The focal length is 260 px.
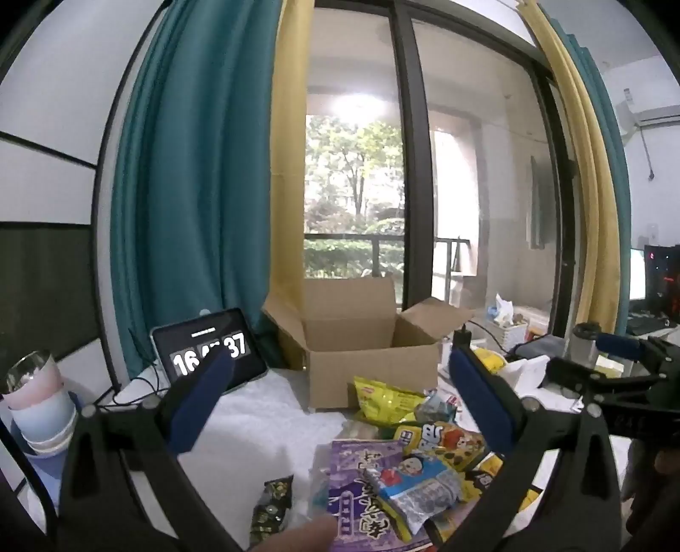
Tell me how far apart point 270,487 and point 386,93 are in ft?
3.310

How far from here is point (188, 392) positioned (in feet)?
0.225

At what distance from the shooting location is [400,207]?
2.528 feet

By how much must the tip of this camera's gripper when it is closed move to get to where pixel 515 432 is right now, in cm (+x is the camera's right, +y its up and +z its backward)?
(5.4, -1.4, 7.7)

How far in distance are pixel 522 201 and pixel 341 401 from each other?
3.281 feet

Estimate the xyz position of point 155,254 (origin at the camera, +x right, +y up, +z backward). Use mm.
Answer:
(-422, 44, -494)

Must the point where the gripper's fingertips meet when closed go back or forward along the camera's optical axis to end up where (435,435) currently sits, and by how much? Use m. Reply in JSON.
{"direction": "forward", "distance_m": 0.167}

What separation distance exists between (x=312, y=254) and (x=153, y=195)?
1.533ft

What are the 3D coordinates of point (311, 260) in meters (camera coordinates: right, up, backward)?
(-0.076, 0.040, -0.756)

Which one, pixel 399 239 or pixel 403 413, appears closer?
pixel 403 413

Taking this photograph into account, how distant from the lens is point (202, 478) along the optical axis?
24.5cm

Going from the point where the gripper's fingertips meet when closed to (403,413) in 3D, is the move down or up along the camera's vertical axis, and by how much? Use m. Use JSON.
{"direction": "down", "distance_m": 0.184}

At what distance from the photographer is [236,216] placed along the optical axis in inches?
20.96

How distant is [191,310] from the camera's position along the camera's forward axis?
0.537 metres

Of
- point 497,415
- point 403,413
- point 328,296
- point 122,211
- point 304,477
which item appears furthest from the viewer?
point 328,296

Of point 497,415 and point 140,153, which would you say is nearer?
point 497,415

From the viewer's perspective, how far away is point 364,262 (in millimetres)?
782

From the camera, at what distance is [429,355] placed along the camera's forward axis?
0.482 m

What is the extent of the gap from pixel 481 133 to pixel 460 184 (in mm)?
247

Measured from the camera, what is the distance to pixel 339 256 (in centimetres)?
76.8

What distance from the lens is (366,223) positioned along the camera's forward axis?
0.763m

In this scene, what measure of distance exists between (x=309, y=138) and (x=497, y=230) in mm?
730

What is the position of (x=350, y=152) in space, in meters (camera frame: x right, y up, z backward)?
(0.039, 0.362, -0.718)

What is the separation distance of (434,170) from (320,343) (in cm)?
63.4

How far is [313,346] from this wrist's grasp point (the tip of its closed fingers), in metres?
0.581

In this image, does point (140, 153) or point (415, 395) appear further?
point (140, 153)

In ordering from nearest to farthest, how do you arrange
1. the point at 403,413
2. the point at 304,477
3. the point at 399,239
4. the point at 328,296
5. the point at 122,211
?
the point at 304,477
the point at 403,413
the point at 122,211
the point at 328,296
the point at 399,239
